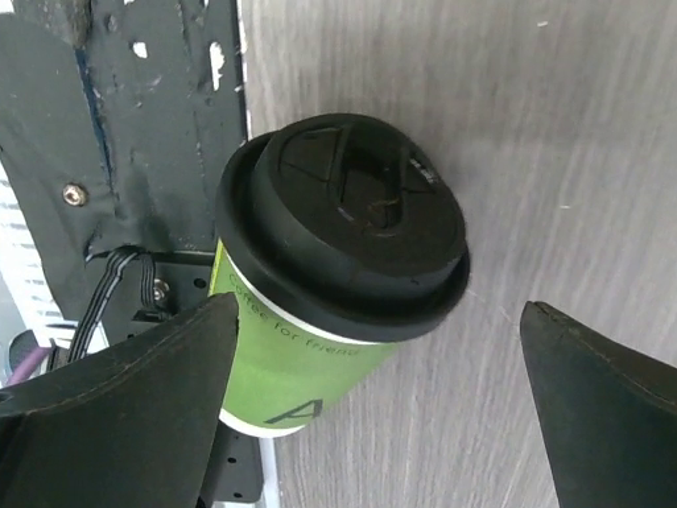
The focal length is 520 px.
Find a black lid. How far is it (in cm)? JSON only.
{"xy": [341, 222], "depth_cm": 14.6}
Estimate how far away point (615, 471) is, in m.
0.09
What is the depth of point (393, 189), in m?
0.17
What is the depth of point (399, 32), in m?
0.18
